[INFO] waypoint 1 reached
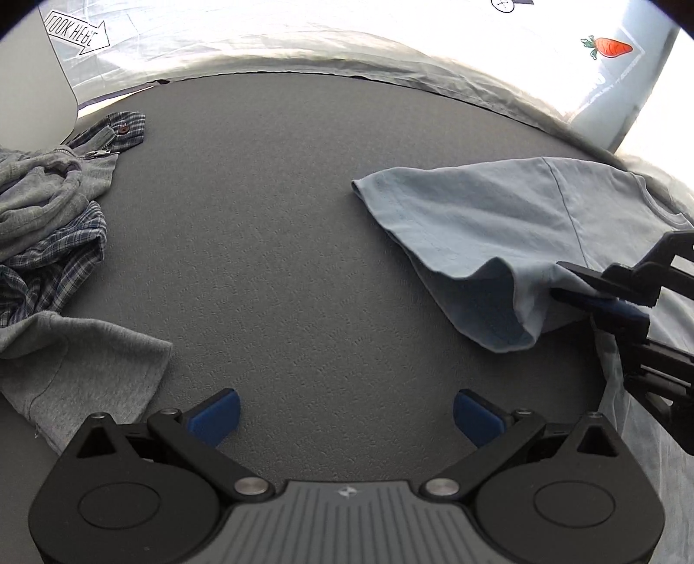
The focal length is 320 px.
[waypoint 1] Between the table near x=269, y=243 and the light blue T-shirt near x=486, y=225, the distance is 14.7cm.
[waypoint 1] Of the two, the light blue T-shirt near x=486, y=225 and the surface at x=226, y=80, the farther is the surface at x=226, y=80.
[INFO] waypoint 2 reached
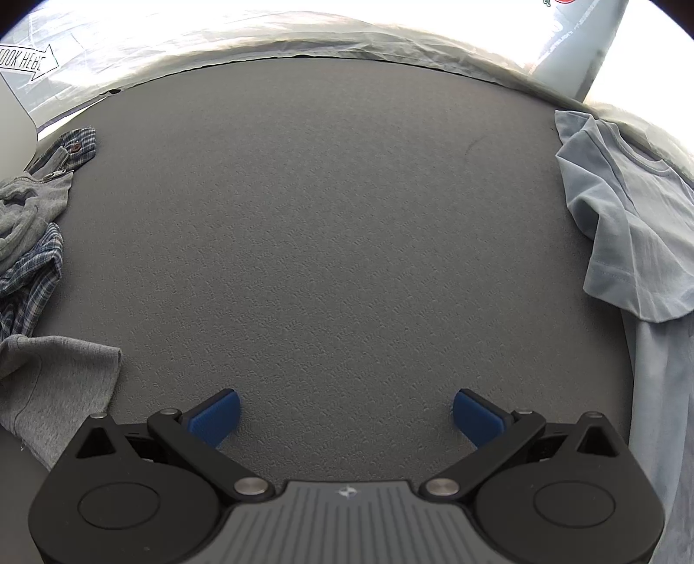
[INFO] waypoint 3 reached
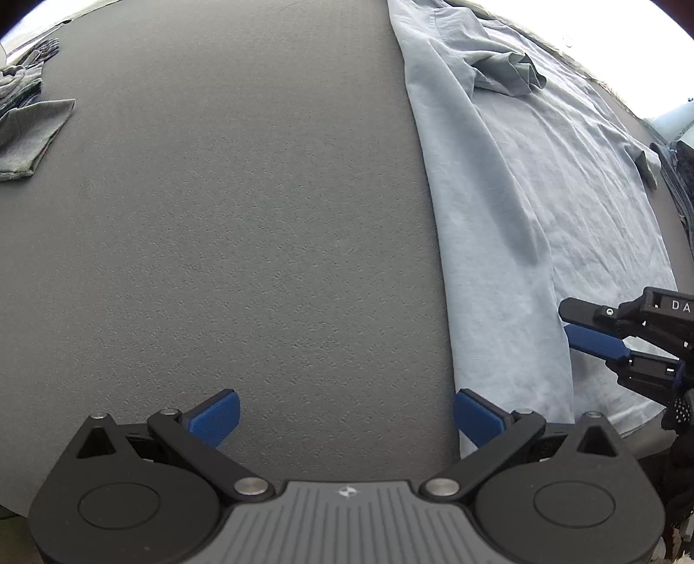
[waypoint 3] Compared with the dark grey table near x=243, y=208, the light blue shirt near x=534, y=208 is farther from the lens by 4.7cm.
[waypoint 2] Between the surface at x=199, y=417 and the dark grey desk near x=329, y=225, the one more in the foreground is the surface at x=199, y=417.
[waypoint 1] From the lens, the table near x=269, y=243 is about 19.2cm away.
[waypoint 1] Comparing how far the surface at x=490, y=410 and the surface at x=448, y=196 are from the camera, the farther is the surface at x=448, y=196.
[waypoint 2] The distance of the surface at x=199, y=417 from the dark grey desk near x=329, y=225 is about 13.2cm.
